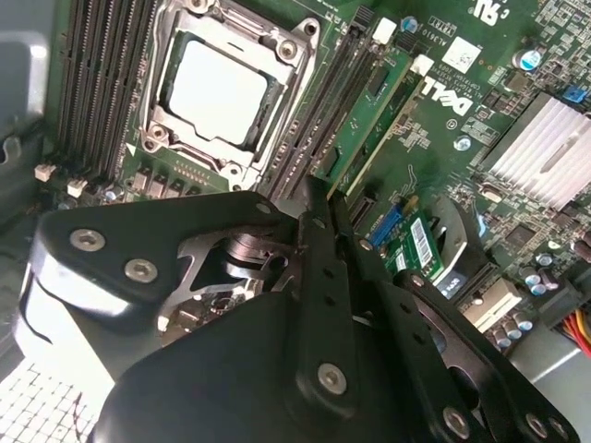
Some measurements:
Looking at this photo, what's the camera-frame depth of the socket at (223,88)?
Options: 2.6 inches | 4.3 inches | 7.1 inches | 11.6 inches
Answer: 7.1 inches
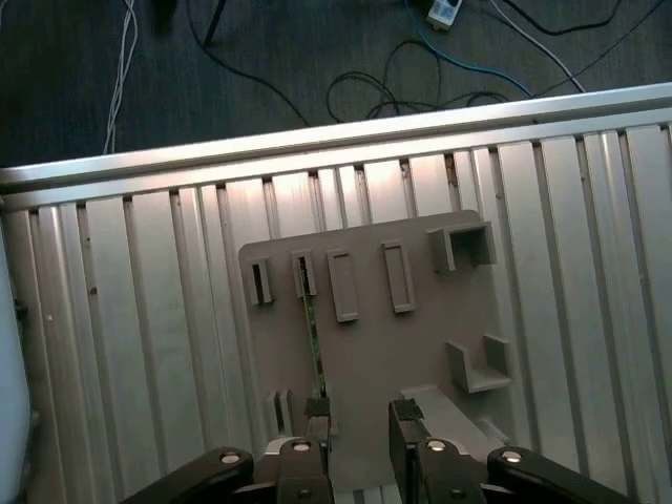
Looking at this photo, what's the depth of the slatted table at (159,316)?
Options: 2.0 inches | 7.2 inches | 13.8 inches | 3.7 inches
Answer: 13.8 inches
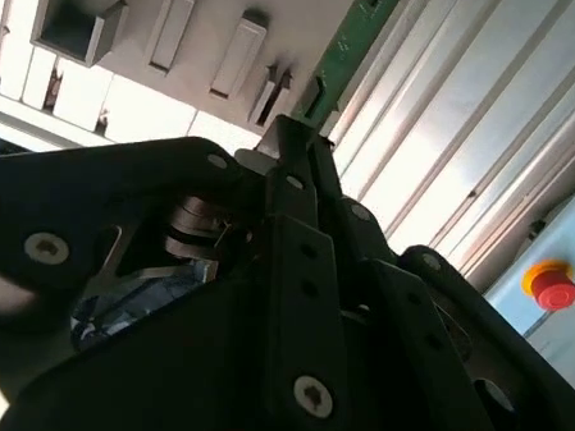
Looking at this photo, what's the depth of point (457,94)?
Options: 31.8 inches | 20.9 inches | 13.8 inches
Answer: 13.8 inches
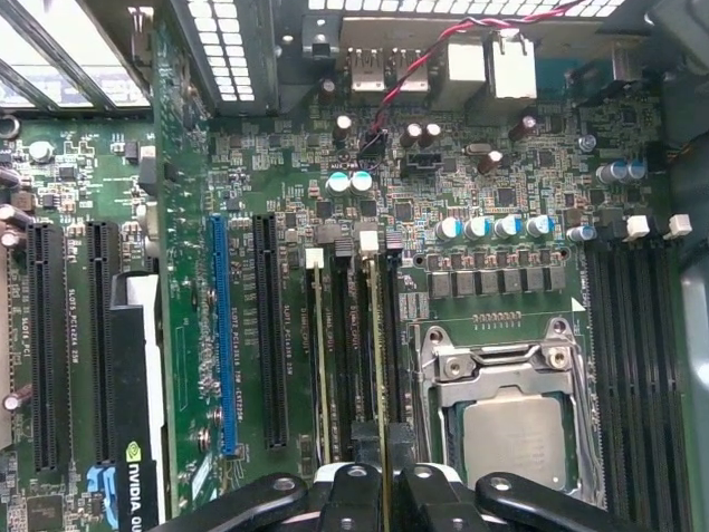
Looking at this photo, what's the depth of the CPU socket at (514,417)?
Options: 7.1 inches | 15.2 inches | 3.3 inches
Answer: 7.1 inches
